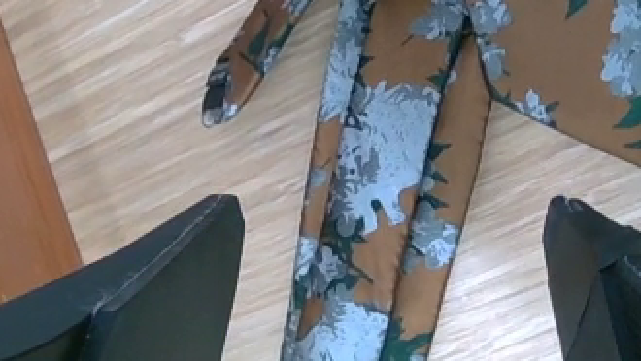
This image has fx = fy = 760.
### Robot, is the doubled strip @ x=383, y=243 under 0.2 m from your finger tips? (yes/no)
Yes.

